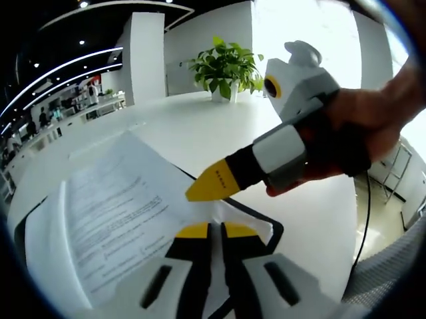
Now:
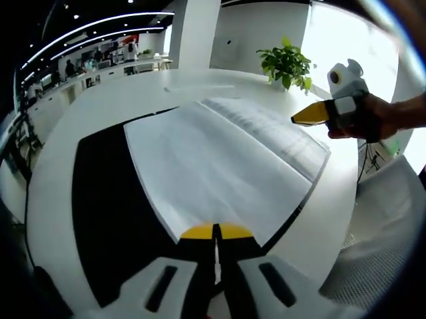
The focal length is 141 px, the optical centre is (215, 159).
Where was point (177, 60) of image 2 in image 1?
[131, 97]
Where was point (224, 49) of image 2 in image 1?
[178, 72]
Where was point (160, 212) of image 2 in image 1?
out of view
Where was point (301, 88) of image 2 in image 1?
[251, 90]
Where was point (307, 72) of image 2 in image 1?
[253, 67]
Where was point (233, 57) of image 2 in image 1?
[188, 79]
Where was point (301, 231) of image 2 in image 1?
out of view
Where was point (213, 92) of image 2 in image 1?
[103, 147]
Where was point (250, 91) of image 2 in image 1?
[162, 123]
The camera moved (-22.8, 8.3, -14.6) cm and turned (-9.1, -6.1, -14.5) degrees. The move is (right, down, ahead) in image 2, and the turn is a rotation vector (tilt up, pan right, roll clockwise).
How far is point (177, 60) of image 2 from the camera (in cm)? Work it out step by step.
Match in image 1: (131, 97)
Lens distortion: too large to triangulate
Estimated depth: about 217.7 cm
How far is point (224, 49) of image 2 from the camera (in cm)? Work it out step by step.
Match in image 1: (178, 72)
Lens distortion: too large to triangulate
Estimated depth: about 261.1 cm
